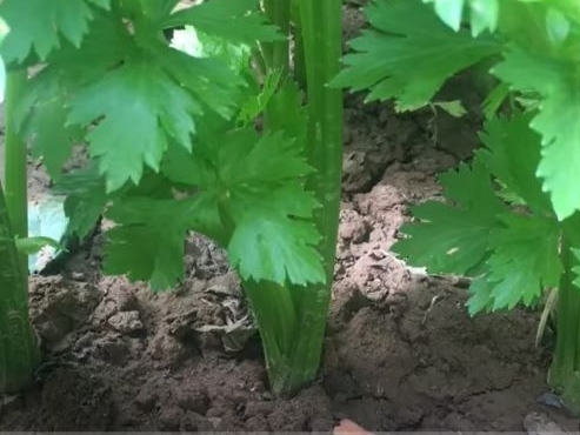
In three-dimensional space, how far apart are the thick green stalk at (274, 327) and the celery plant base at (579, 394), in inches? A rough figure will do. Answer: 8
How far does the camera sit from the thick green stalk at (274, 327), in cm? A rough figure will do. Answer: 98
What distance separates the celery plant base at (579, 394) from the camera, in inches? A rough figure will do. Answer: 39
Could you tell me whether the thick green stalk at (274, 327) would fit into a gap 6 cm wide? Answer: Yes.
